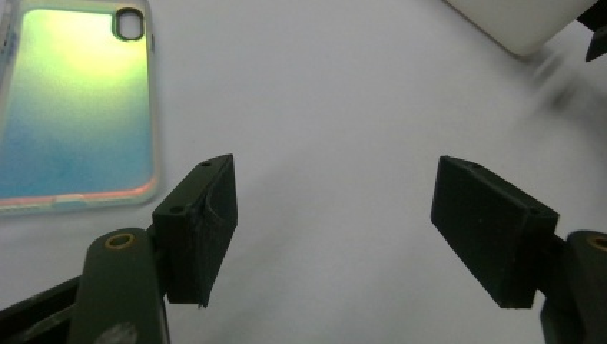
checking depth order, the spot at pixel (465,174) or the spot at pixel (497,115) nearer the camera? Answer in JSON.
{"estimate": "spot at pixel (465,174)"}
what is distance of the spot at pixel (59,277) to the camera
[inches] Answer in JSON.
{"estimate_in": 5.0}
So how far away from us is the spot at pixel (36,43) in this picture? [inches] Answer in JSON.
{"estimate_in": 7.0}
